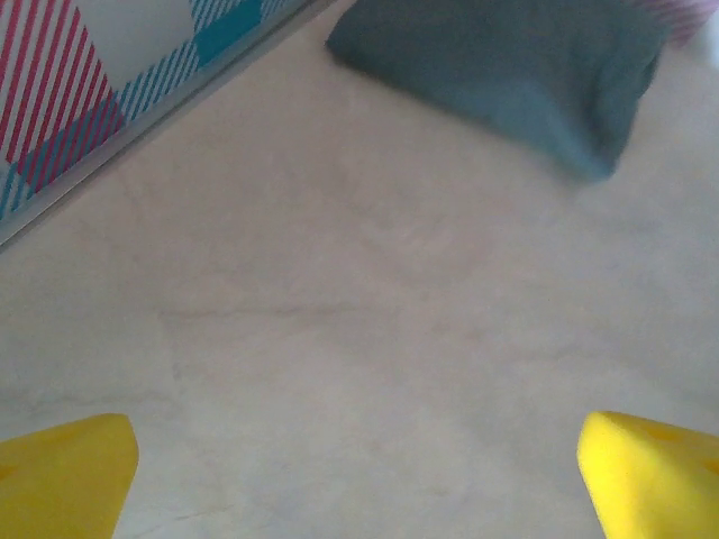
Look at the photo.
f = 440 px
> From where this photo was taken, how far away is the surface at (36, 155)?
Its depth is about 28.8 centimetres.
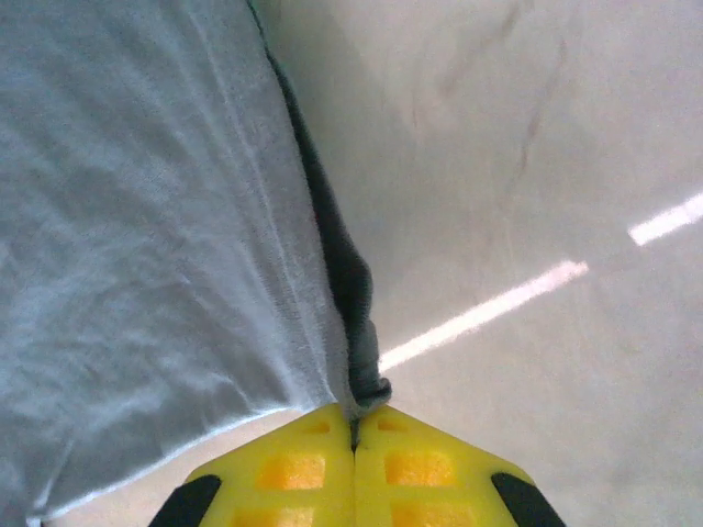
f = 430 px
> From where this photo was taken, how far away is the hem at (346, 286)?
Its depth is about 14.3 centimetres.
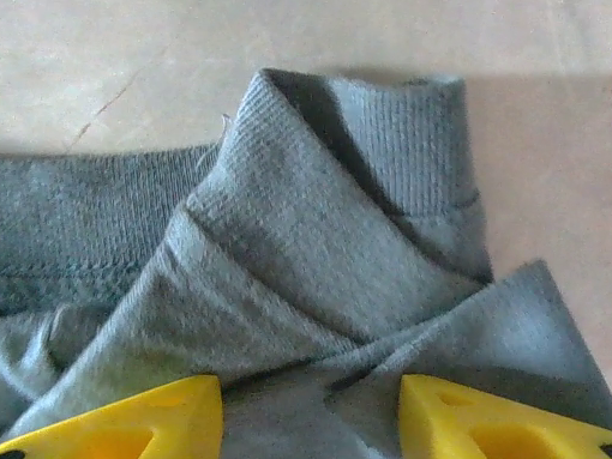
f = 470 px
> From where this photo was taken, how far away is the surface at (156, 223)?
Its depth is about 9.1 centimetres.
